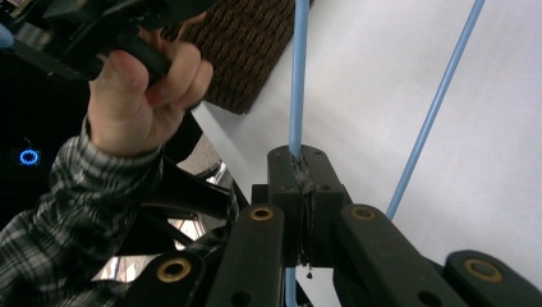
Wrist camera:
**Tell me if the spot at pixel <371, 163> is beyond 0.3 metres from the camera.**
No

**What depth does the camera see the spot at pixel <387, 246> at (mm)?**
Around 59 millimetres

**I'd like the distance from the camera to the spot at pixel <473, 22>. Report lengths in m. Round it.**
Around 0.20 metres

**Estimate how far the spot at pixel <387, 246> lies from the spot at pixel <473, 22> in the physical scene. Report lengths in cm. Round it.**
Around 22 centimetres

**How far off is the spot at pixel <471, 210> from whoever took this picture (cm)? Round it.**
Around 18 centimetres

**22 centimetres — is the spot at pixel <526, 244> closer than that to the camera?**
Yes

